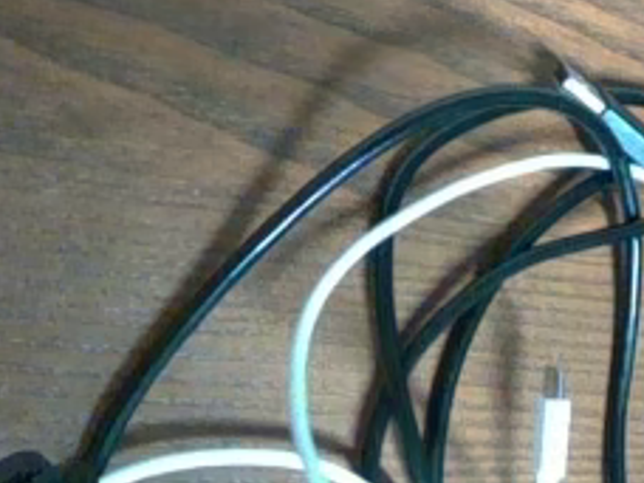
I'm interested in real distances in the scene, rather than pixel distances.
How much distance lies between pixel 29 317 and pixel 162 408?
0.030 m

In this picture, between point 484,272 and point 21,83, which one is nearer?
point 21,83

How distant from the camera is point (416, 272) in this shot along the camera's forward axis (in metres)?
0.213

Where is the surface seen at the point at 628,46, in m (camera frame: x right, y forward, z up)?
(0.083, 0.238, 0.053)

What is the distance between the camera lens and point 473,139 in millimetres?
219

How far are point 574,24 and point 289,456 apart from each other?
0.129 metres

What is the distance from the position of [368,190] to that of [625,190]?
6.9 cm

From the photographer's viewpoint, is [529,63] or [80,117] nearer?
[80,117]

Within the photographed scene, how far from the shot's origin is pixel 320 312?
20.4cm

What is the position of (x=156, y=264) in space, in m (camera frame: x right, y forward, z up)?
(-0.031, 0.192, -0.004)

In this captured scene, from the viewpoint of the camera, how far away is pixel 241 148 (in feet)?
0.653

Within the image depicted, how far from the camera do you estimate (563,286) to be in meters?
0.227

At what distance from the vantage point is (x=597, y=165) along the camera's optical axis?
225mm

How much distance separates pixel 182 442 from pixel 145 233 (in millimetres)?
42

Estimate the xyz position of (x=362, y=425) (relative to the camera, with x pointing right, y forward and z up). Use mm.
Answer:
(10, 207, -40)

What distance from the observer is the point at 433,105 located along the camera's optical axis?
0.211 metres

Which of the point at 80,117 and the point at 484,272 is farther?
the point at 484,272

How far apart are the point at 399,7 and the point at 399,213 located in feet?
0.162

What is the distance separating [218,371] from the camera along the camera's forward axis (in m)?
0.196

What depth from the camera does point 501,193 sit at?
0.728 ft

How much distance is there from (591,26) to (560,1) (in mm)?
11
